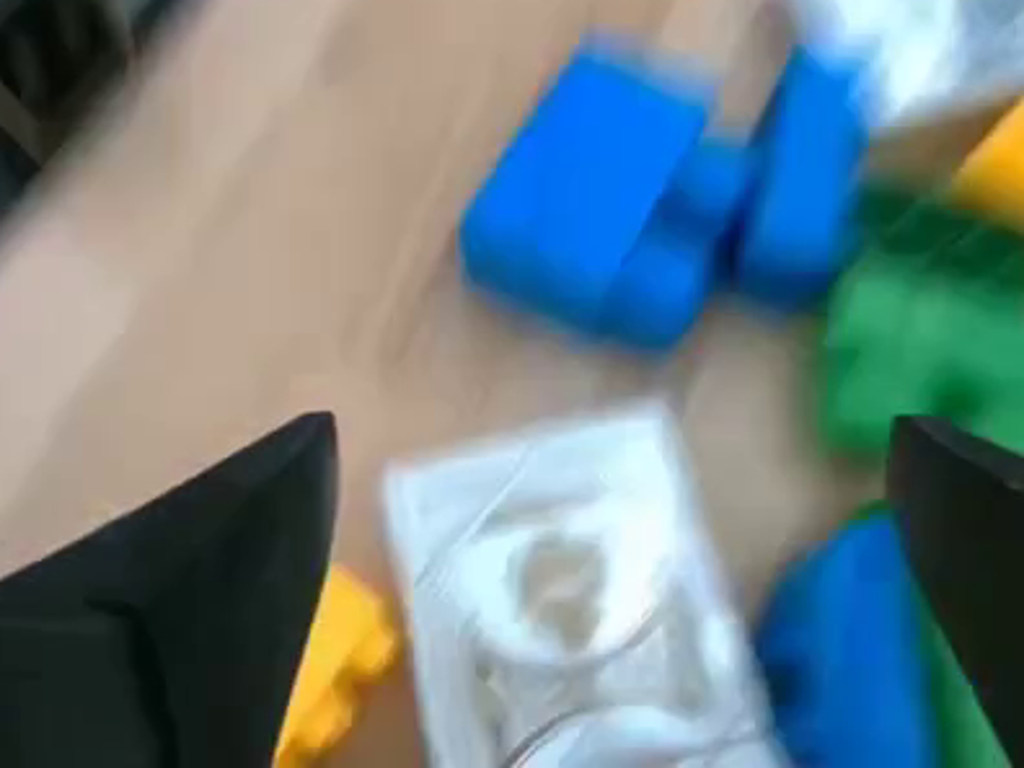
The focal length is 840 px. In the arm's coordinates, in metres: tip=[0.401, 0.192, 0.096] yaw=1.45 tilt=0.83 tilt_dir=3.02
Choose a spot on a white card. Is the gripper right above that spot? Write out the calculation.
White card: at (577, 575)
Going straight down, the gripper lands at: (590, 559)
Error right in the picture ≈ -0.003 m
Error up in the picture ≈ -0.003 m
Picture right, in the arm's axes = (cos(yaw), sin(yaw)) = (cos(1.45), sin(1.45)) = (0.121, 0.993)
Picture up, in the arm's axes = (-sin(yaw), cos(yaw)) = (-0.993, 0.121)
Move = error right × picture right + error up × picture up = -0.003 × (0.121, 0.993) + (-0.003) × (-0.993, 0.121) = (0.003, -0.003) m
Goal = tip + move = (0.401, 0.192) + (0.003, -0.003) = (0.404, 0.189) m
Length of the move = √(0.003² + (-0.003)²) = 0.004 m
Lined up (within 0.02 m)? 0.004 < 0.02, so yes
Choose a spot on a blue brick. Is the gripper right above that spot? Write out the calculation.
Blue brick: at (601, 187)
Going straight down, the gripper lands at: (590, 559)
Error right in the picture ≈ 0.003 m
Error up in the picture ≈ 0.079 m
Picture right, in the arm's axes = (cos(yaw), sin(yaw)) = (cos(1.45), sin(1.45)) = (0.121, 0.993)
Picture up, in the arm's axes = (-sin(yaw), cos(yaw)) = (-0.993, 0.121)
Move = error right × picture right + error up × picture up = 0.003 × (0.121, 0.993) + 0.079 × (-0.993, 0.121) = (-0.078, 0.013) m
Goal = tip + move = (0.401, 0.192) + (-0.078, 0.013) = (0.323, 0.205) m
Length of the move = √((-0.078)² + 0.013²) = 0.079 m
Lined up (within 0.02 m)? 0.079 ≥ 0.02, so no
